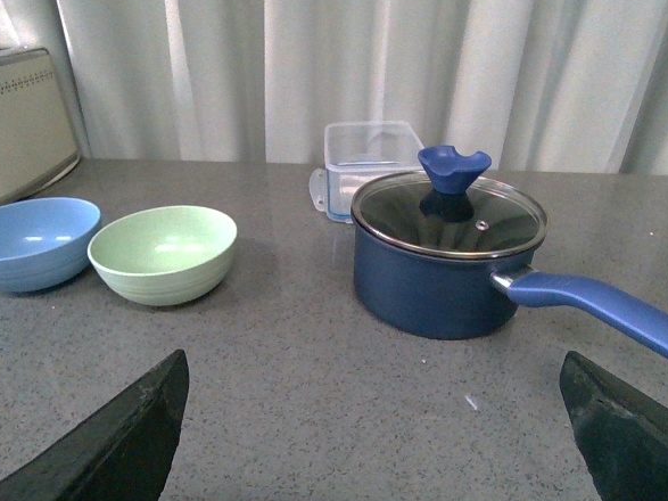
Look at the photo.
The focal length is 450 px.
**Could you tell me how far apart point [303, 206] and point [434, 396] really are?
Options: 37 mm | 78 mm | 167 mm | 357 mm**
357 mm

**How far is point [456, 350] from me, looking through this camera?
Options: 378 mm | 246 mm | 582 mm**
378 mm

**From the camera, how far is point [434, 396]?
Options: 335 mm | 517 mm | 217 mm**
335 mm

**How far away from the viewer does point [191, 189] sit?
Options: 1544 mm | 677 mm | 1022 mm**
677 mm

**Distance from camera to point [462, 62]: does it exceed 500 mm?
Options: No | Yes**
Yes

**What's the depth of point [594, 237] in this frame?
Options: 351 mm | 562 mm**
562 mm

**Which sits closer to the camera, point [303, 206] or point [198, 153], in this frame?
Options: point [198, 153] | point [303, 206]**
point [303, 206]

